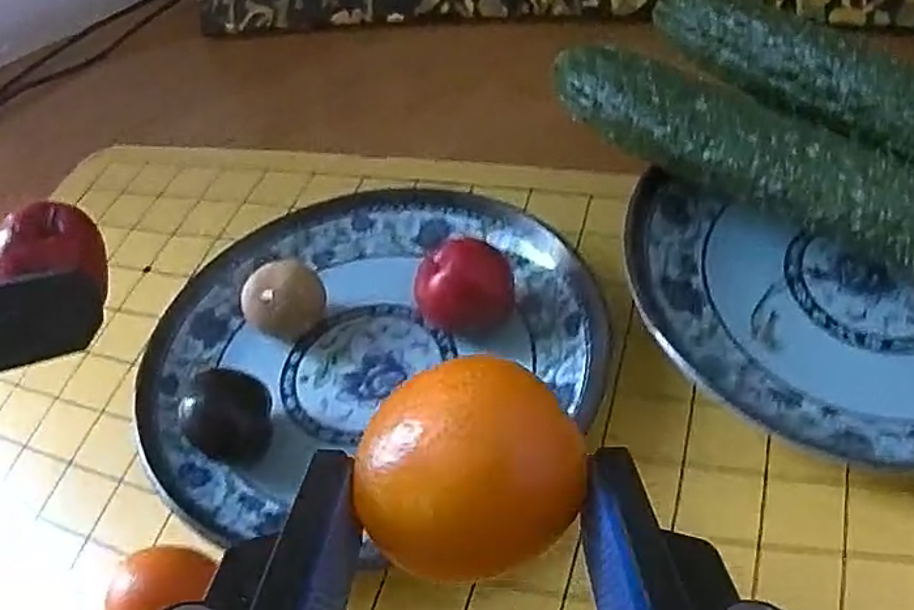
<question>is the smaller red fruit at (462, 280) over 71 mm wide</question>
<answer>no</answer>
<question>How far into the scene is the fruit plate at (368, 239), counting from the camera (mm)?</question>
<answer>~287 mm</answer>
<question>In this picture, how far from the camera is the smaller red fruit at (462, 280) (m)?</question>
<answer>~0.23 m</answer>
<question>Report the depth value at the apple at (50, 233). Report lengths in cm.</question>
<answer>~17 cm</answer>
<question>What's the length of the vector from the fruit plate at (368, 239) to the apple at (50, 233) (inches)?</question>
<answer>~5 in</answer>
